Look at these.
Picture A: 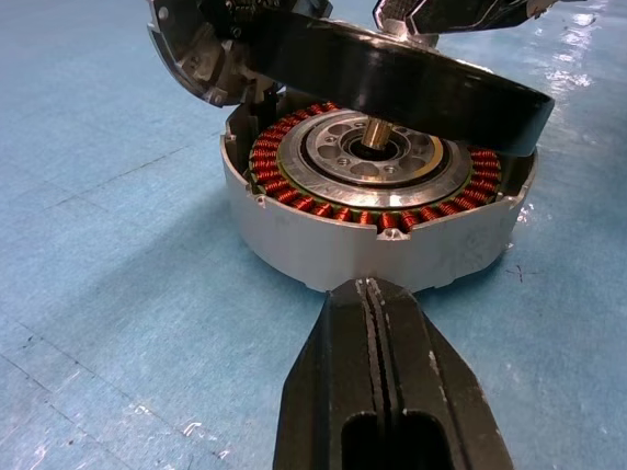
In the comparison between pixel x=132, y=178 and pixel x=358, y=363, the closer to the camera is pixel x=358, y=363.
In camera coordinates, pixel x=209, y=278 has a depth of 13.3 centimetres.
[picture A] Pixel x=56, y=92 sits 23.4 centimetres from the camera.
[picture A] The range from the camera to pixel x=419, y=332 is 7.4 centimetres.
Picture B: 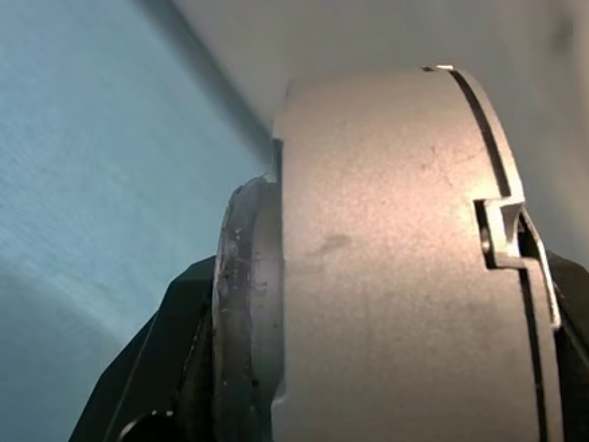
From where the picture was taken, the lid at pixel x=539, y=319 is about 6.2 centimetres away.
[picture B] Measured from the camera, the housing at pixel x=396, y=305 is 6.2 centimetres away.
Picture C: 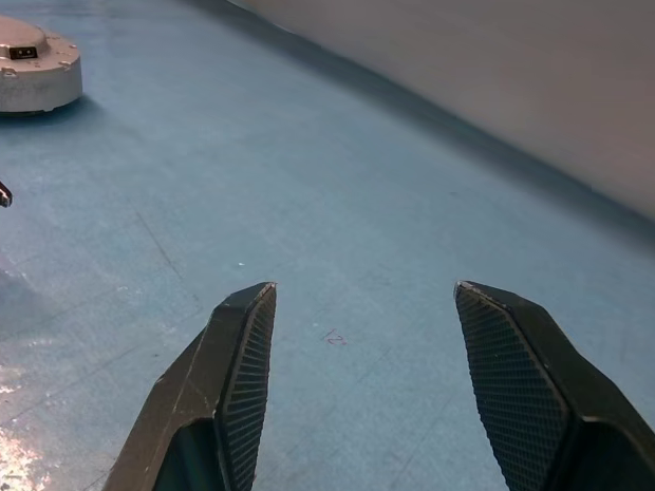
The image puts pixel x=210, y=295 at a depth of 24.9 centimetres.
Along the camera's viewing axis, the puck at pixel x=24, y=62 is 31.2 centimetres out.
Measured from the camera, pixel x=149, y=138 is 36.4 centimetres away.
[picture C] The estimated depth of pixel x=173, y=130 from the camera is 38.6 centimetres.
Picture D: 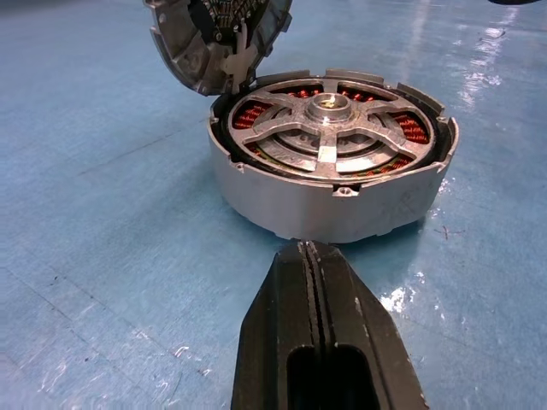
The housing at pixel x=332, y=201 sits 10.1 centimetres from the camera.
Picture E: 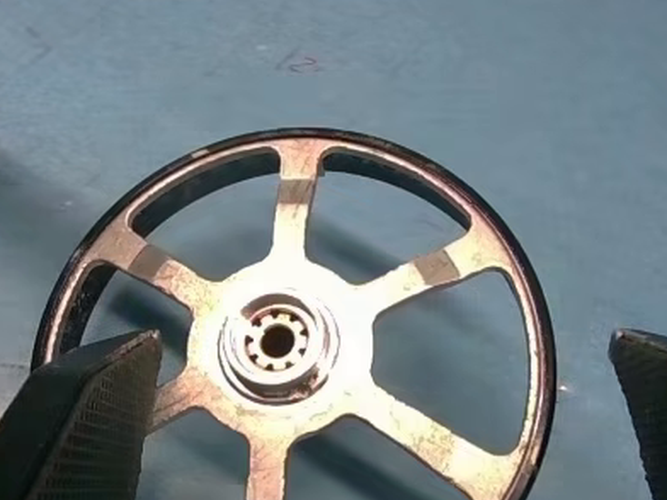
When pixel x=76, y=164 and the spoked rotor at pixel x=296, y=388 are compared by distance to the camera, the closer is the spoked rotor at pixel x=296, y=388.
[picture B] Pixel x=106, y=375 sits 6.7 centimetres from the camera.
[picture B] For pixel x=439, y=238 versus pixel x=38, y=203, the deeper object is pixel x=38, y=203.
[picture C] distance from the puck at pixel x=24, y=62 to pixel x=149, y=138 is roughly 10.3 centimetres
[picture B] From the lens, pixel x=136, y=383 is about 6.4 centimetres away.
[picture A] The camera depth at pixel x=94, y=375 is 10.9 centimetres.
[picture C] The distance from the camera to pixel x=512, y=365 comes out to 7.8 centimetres.
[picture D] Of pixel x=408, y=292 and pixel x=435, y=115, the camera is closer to pixel x=408, y=292.
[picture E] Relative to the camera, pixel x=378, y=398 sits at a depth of 9.9 centimetres.
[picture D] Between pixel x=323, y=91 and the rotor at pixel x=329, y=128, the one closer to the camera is the rotor at pixel x=329, y=128.
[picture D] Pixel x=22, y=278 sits 11.5 centimetres from the camera.
